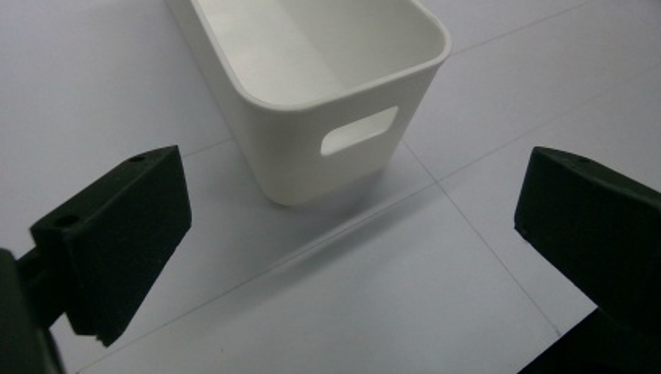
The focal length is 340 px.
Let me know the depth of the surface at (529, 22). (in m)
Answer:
Looks like 0.32 m.
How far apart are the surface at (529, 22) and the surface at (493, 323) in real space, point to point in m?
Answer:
About 0.29 m, straight-line.
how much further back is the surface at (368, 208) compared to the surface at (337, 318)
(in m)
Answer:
The surface at (368, 208) is farther by 0.03 m.
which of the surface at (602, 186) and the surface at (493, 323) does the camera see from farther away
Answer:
Farther: the surface at (493, 323)
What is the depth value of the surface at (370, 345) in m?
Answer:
Maybe 0.17 m.
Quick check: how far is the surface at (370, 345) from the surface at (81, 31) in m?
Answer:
~0.31 m
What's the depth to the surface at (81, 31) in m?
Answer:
Its depth is about 0.27 m.
